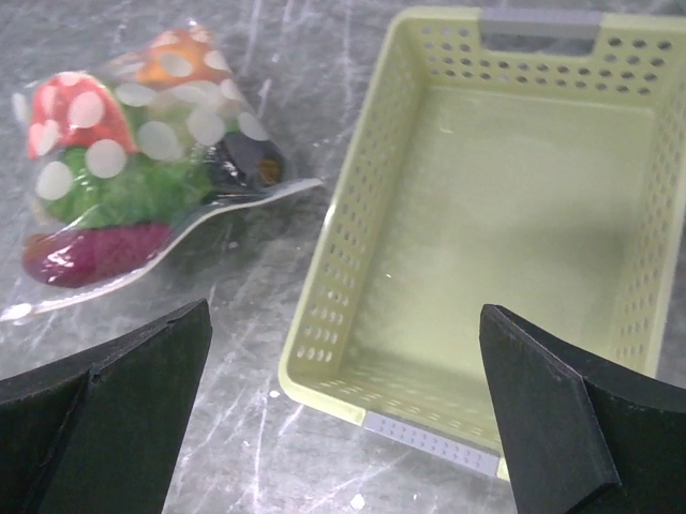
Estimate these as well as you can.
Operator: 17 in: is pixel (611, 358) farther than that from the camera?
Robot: Nope.
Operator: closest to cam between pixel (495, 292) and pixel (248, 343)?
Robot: Pixel (495, 292) is nearer.
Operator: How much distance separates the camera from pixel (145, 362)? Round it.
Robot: Around 4 in.
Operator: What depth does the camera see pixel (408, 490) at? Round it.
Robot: I'd say 13 in.
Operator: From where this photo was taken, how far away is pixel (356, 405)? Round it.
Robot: Approximately 11 in.
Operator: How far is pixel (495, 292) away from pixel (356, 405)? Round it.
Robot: 6 in or so.
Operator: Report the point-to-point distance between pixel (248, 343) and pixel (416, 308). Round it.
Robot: Roughly 6 in in a straight line.
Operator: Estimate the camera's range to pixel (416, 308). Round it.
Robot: I'd say 15 in.
